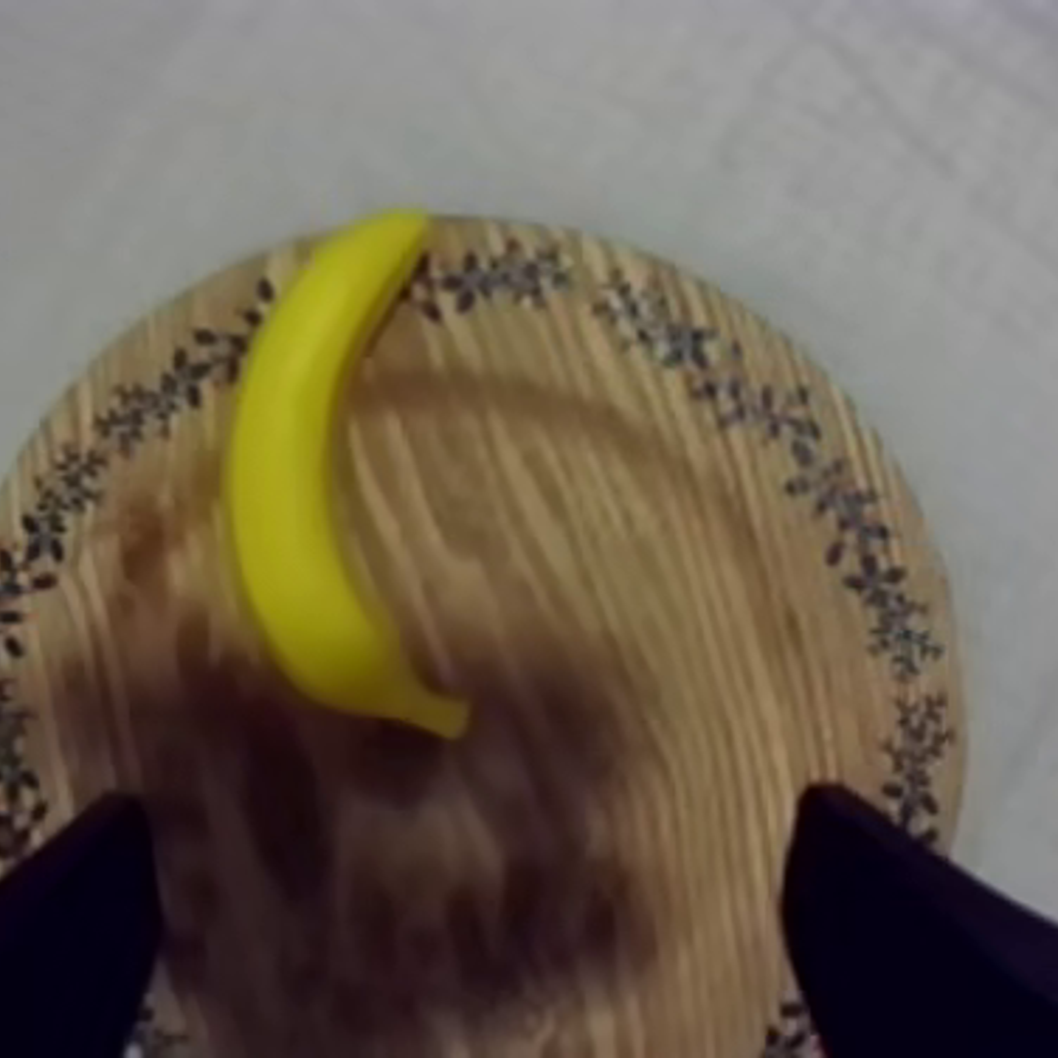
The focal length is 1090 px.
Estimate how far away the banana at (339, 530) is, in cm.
32.9
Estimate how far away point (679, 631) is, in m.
0.33
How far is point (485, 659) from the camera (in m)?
0.33
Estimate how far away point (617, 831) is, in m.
0.32
